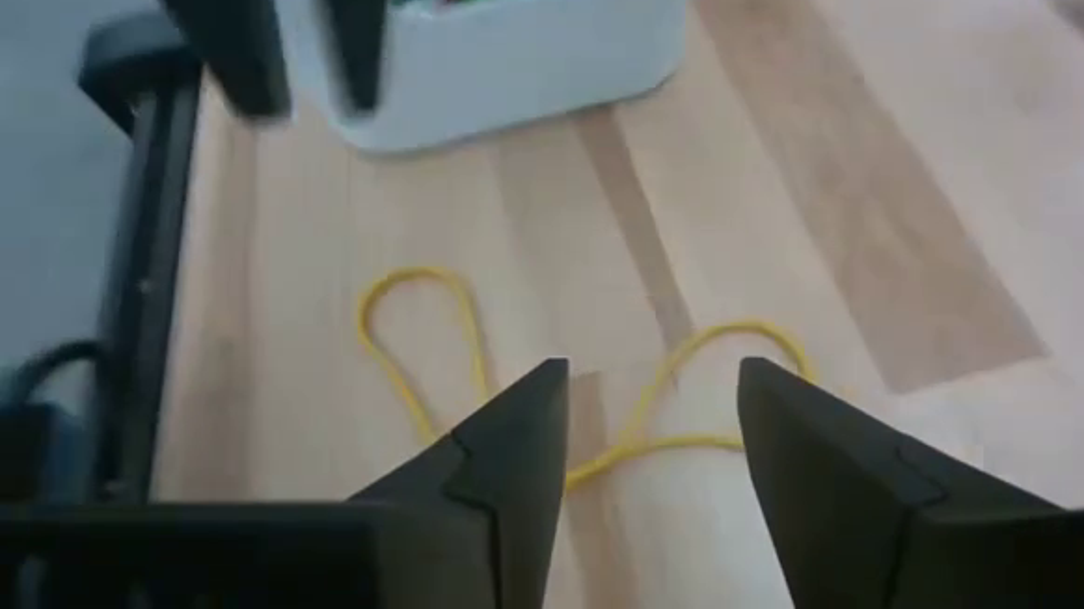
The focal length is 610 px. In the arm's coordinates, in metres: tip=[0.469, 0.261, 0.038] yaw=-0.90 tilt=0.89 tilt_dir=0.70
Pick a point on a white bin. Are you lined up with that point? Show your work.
White bin: pixel (503, 60)
Where the gripper would land if lowered straight down: (647, 451)
Error right in the image ≈ -0.042 m
Error up in the image ≈ 0.116 m
Image right, in the arm's axes = (cos(yaw), sin(yaw)) = (cos(-0.90), sin(-0.90)) = (0.622, -0.783)
Image up, in the arm's axes = (-sin(yaw), cos(yaw)) = (0.783, 0.622)
Move = error right × image right + error up × image up = -0.042 × (0.622, -0.783) + 0.116 × (0.783, 0.622) = (0.065, 0.105) m
Goal = tip + move = (0.469, 0.261) + (0.065, 0.105) = (0.534, 0.366) m
Distance to move = √(0.065² + 0.105²) = 0.123 m
Lined up (within 0.02 m)? 0.123 ≥ 0.02, so no
